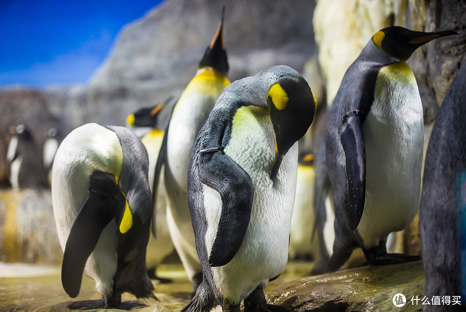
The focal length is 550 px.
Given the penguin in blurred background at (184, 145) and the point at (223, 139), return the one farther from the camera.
the penguin in blurred background at (184, 145)
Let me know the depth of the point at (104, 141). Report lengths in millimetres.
roughly 1532 mm
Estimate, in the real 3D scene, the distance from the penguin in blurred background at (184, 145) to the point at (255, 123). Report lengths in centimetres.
roughly 44.9 cm
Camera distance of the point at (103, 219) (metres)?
roughly 1.468 m
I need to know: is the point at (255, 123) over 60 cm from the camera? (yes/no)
yes
